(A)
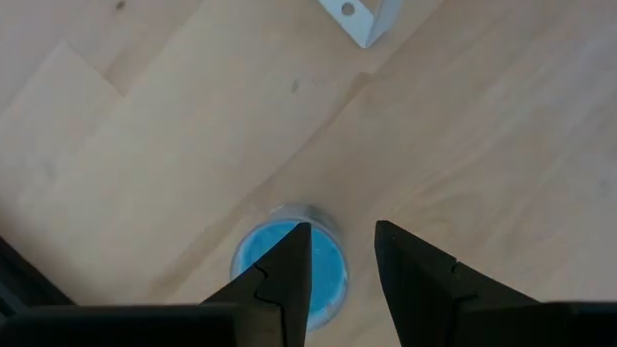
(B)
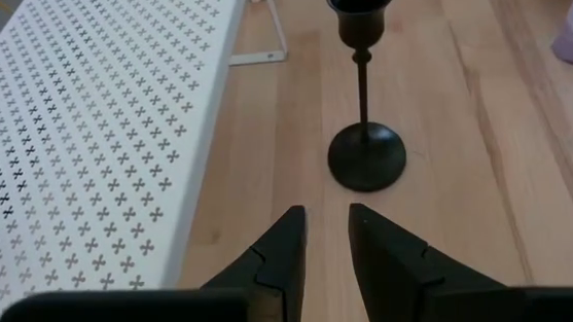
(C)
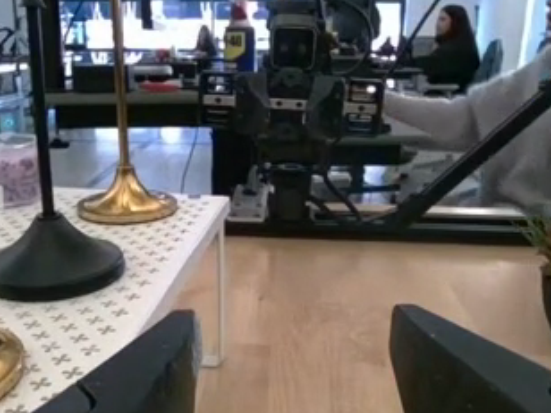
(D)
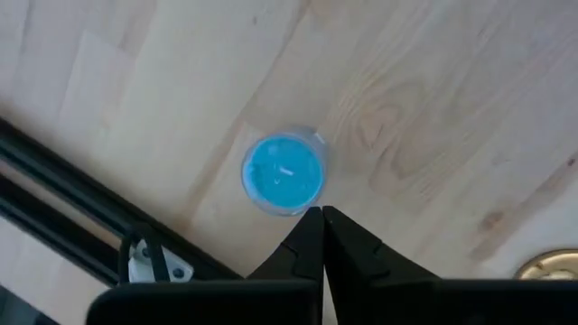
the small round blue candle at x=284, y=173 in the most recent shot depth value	18.4 cm.
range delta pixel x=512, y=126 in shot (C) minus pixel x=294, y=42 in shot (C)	14.7 cm.
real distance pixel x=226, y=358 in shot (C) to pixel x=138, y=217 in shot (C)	16.7 cm.
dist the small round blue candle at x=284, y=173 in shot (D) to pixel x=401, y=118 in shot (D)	8.8 cm.
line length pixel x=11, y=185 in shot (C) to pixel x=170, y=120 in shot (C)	75.3 cm.
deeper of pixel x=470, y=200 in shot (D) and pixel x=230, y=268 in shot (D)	Pixel x=230, y=268 in shot (D).
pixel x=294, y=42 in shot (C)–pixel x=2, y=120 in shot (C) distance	498.4 cm.
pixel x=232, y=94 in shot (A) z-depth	17.5 cm.
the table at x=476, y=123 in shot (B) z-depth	29.3 cm.
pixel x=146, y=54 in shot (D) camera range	21.5 cm.
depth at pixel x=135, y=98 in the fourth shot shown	22.9 cm.
